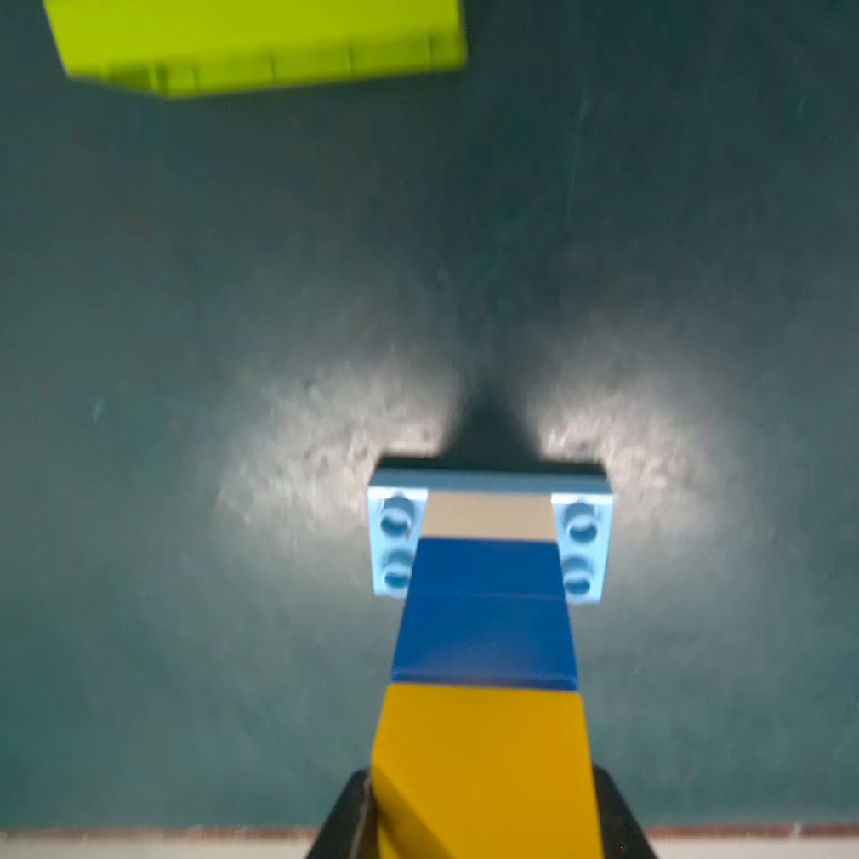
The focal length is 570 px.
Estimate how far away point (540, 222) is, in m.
0.129
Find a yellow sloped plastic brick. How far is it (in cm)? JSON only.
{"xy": [483, 776], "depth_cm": 8.5}
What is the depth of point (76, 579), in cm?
17.5
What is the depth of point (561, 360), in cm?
14.2
